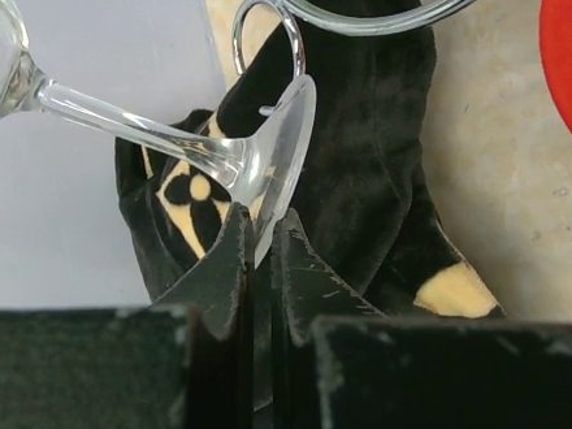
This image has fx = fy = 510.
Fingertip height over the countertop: 27 centimeters.
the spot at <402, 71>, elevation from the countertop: 9 centimeters.
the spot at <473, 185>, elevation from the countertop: 0 centimeters.
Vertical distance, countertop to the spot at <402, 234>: 10 centimeters.
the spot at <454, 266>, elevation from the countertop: 9 centimeters.
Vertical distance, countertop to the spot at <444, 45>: 0 centimeters.
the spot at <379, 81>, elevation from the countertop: 10 centimeters.
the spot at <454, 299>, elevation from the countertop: 9 centimeters.
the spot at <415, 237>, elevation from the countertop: 10 centimeters.
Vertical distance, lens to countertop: 35 centimeters.
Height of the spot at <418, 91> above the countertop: 7 centimeters.
